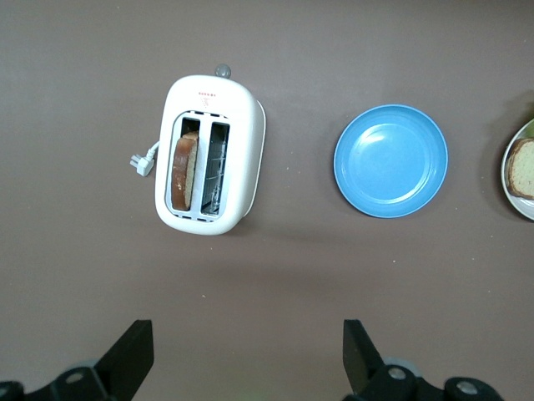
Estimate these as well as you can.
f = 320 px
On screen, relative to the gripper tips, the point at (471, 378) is lower.
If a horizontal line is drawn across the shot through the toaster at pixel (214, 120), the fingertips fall below it.
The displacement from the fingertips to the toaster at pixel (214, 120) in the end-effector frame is 2.6 inches to the left, 6.0 inches up and 11.6 inches forward.
